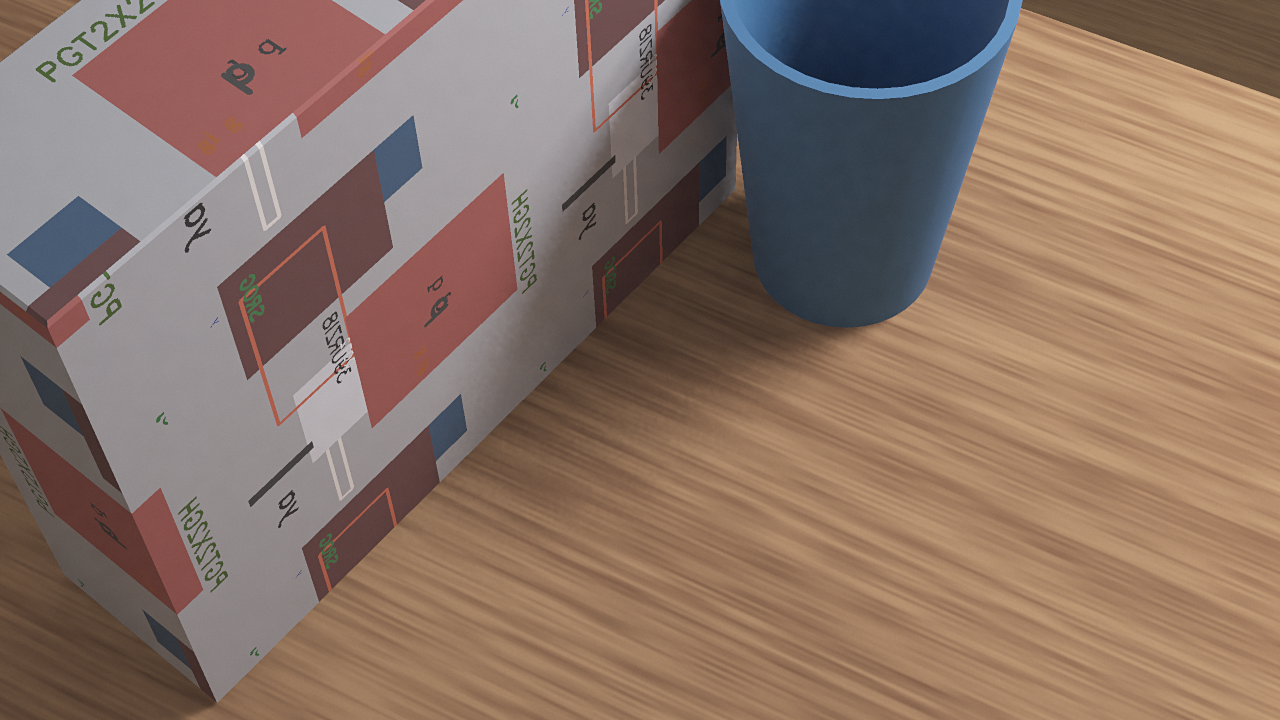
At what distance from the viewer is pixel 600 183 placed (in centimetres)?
51.0

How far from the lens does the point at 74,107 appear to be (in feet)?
1.292

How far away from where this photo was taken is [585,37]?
0.464 metres

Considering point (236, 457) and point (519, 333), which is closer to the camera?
point (236, 457)

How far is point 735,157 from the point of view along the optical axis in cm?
56.8

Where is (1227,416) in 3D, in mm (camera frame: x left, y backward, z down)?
(-151, -537, 14)

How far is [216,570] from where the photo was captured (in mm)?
462

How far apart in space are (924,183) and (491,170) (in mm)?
107

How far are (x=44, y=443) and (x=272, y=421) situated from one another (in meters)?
0.047

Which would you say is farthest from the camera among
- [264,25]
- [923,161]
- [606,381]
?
[606,381]

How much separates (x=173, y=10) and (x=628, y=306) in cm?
18.4

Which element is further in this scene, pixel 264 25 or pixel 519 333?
pixel 519 333

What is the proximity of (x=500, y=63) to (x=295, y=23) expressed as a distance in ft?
0.172

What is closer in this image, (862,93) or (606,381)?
(862,93)

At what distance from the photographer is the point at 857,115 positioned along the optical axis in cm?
46.8

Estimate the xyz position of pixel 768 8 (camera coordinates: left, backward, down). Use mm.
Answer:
(-32, -515, -87)

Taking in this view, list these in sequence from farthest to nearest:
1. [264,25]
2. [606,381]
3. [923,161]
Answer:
[606,381]
[923,161]
[264,25]

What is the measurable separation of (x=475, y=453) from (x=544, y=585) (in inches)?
1.67

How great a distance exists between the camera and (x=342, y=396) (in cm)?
46.5

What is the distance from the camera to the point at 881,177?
0.490 metres

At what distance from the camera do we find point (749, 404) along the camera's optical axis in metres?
0.542

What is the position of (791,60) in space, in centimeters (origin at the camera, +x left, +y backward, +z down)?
(-3.9, -53.5, -7.7)

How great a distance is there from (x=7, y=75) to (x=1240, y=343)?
1.050 feet
